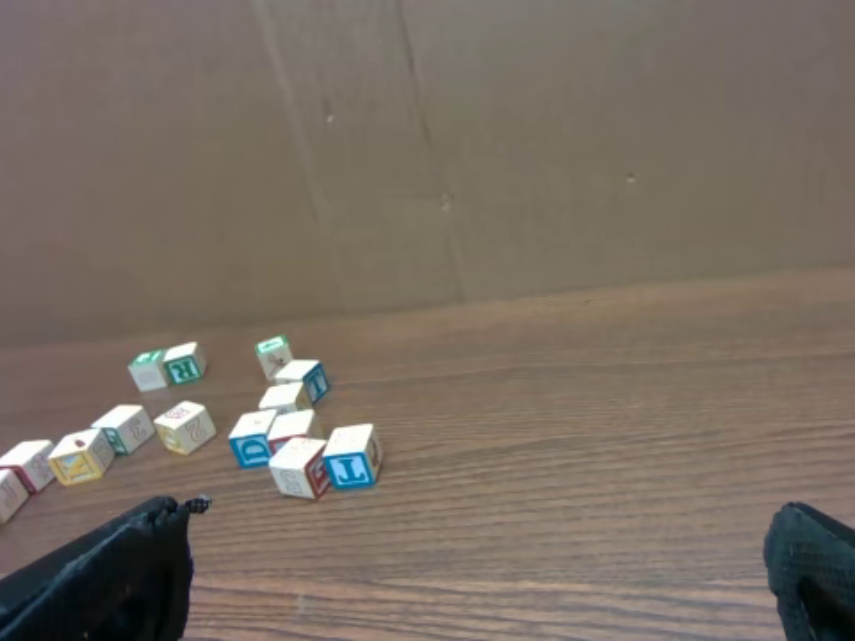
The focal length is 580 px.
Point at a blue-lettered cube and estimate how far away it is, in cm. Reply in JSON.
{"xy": [351, 454], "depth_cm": 38.5}
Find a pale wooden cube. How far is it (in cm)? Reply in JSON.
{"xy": [186, 430], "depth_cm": 46.7}
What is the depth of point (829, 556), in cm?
7.9
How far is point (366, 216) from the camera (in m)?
0.633
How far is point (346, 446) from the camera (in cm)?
39.2
